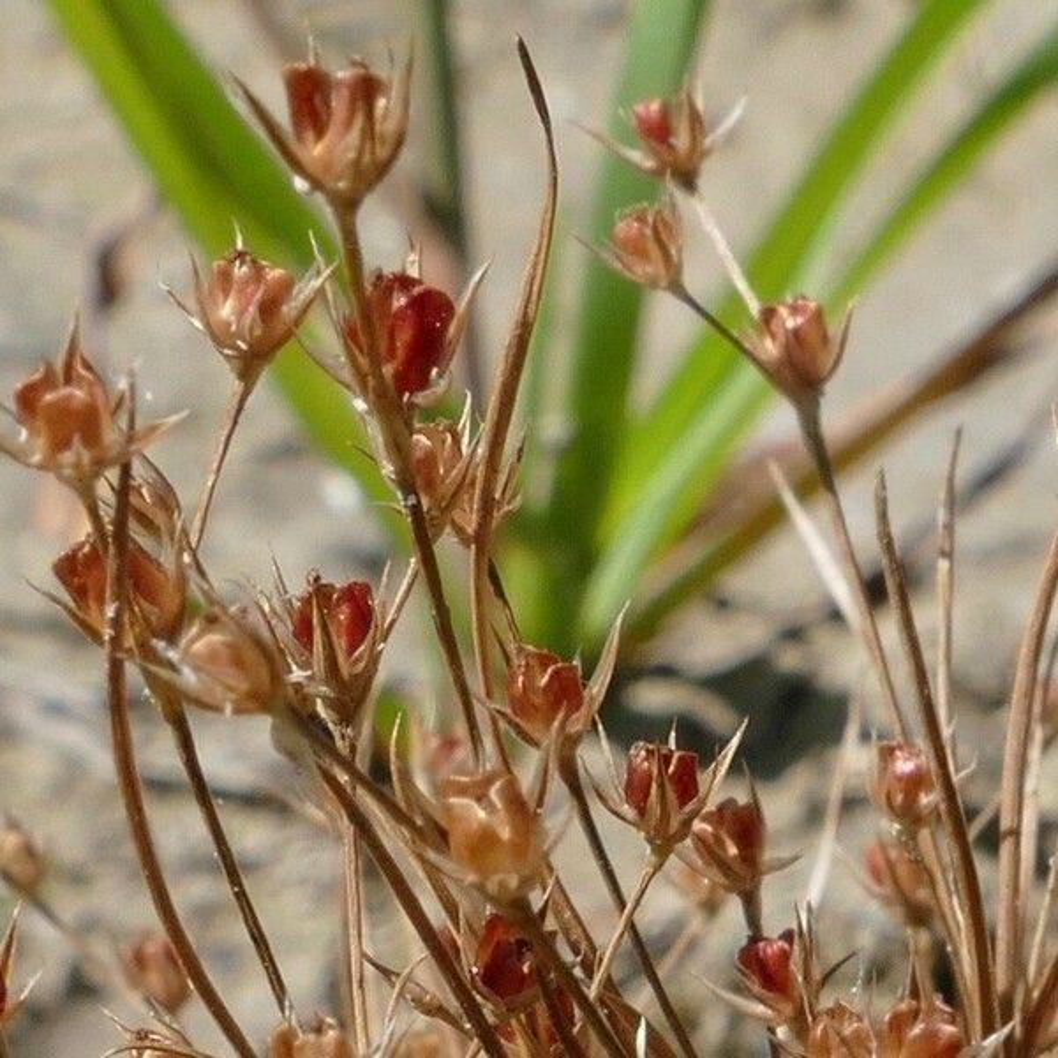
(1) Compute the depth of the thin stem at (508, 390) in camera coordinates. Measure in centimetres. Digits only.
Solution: 11.1
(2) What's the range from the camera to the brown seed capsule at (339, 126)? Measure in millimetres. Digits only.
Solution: 99
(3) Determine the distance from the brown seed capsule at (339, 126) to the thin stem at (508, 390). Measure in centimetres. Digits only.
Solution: 1.5
